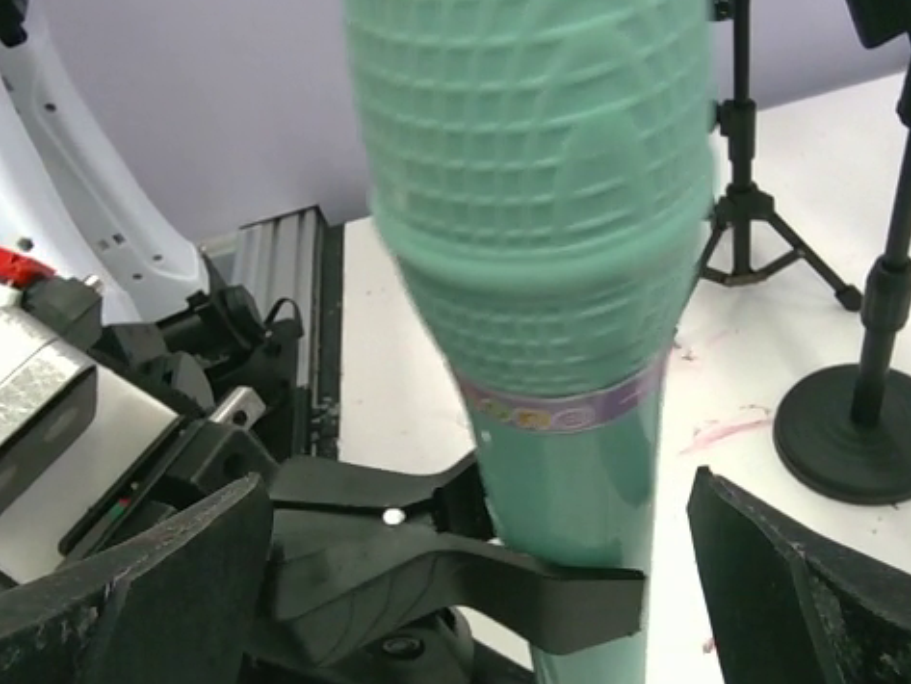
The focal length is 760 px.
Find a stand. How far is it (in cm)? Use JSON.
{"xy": [746, 207], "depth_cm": 54.5}
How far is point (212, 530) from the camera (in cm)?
11.9
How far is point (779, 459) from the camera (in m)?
0.506
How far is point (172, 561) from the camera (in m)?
0.104
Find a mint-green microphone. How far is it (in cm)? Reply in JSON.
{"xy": [532, 62], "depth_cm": 8.0}
